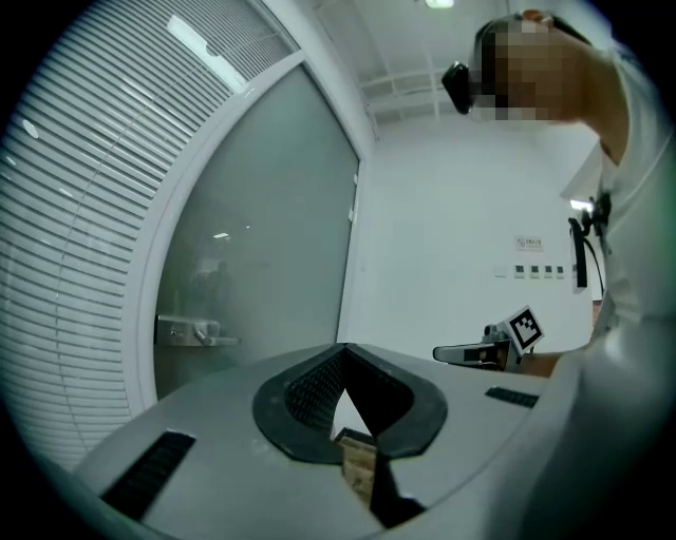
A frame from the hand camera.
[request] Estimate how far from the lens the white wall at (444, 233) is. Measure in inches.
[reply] Approximately 41.8 in.
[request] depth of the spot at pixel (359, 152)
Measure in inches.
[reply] The depth is 46.7 in.
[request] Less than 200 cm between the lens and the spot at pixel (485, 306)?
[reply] yes
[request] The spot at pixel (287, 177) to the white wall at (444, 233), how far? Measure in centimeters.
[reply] roughly 111.2 cm
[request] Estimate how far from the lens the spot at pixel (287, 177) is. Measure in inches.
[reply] I'd estimate 22.5 in.
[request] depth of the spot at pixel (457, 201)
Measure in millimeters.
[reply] 1064 mm or so.
